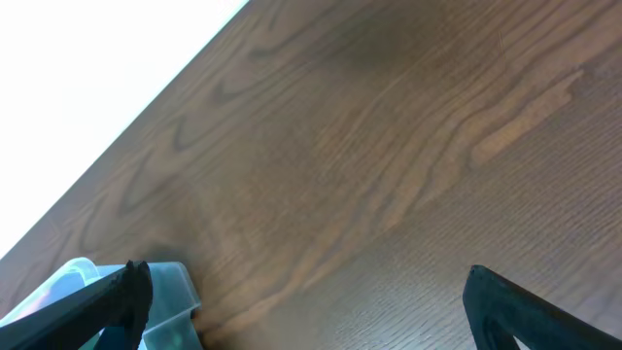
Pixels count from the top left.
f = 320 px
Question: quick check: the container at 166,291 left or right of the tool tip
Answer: The answer is left.

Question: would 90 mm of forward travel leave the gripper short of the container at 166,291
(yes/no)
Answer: yes

